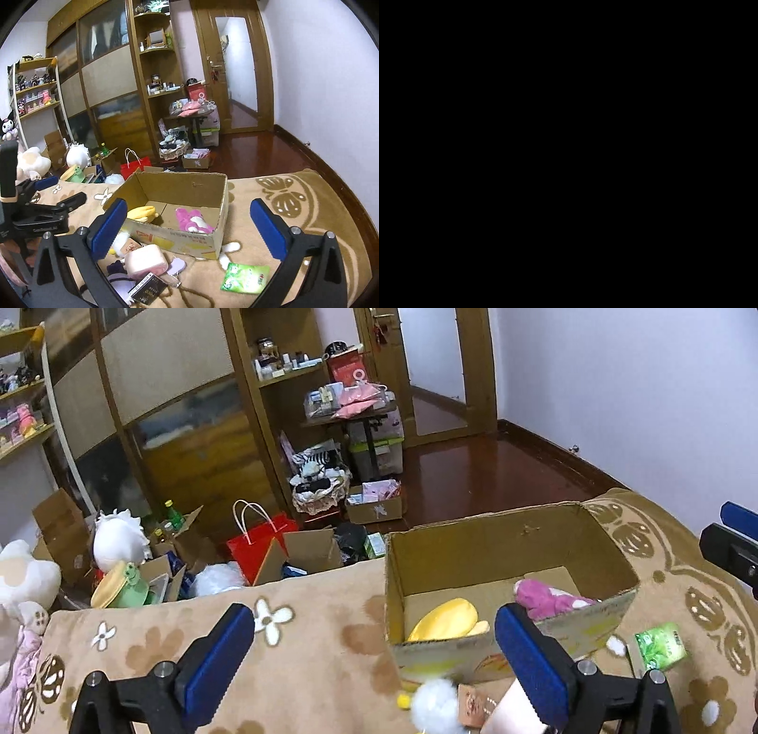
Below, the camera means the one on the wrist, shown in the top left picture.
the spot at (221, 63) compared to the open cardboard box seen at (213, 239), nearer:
open cardboard box seen at (213, 239)
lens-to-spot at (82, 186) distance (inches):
21.4
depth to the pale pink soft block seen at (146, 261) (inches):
8.0
